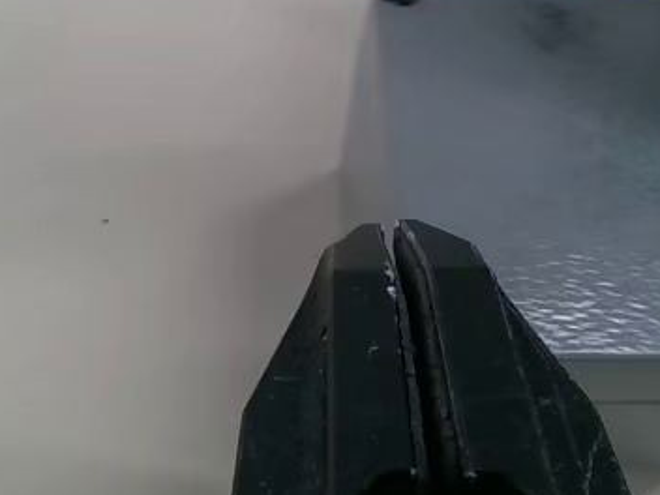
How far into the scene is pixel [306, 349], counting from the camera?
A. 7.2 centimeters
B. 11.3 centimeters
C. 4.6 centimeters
A
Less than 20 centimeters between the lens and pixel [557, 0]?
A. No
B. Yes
B
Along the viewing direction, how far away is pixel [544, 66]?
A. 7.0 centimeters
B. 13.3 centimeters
B
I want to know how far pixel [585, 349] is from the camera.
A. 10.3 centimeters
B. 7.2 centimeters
A
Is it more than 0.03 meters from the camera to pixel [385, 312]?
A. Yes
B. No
A
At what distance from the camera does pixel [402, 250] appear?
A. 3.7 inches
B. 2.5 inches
A
